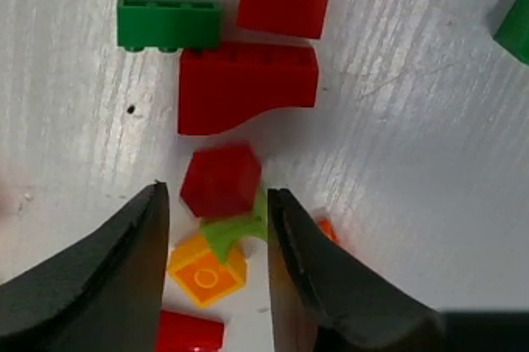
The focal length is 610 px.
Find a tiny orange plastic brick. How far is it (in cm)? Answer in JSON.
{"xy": [196, 268], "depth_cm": 16.8}
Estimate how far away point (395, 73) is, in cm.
15.3
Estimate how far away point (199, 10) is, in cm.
14.0
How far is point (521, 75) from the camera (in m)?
0.15
